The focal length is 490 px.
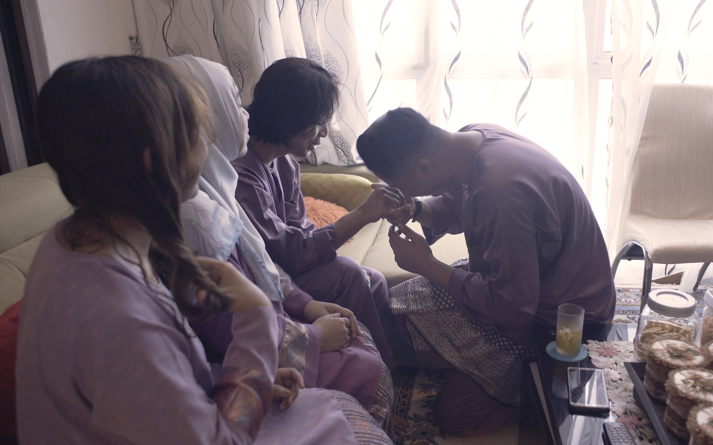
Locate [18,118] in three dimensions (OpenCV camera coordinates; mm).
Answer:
(-1311, -404, 1935)

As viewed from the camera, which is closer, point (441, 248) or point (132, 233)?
point (132, 233)

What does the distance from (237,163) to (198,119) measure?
76cm

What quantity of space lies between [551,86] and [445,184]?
1.40 metres

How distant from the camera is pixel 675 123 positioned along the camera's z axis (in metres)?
2.17

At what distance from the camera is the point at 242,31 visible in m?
2.57

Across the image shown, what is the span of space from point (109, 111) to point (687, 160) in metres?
2.36

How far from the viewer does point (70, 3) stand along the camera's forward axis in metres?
2.20

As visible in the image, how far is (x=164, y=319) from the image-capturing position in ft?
2.37

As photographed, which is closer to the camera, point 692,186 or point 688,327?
point 688,327

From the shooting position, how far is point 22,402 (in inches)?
27.2

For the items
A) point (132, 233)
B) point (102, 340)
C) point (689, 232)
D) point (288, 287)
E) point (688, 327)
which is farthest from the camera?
point (689, 232)

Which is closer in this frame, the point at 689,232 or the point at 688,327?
the point at 688,327

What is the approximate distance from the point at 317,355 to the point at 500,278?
53 centimetres

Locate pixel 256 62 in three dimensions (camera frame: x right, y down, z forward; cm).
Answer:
(-53, -85, 259)

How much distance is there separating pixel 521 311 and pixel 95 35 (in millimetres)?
2332

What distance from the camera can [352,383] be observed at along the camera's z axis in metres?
1.26

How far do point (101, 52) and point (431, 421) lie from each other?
2309mm

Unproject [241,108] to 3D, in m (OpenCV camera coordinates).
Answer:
(-0.31, -0.31, 1.32)

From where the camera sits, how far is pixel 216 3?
8.39ft

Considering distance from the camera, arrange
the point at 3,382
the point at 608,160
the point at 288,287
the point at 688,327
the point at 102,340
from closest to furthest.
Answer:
1. the point at 102,340
2. the point at 3,382
3. the point at 688,327
4. the point at 288,287
5. the point at 608,160

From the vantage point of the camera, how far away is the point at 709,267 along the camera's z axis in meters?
2.50

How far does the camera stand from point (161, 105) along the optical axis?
70 cm
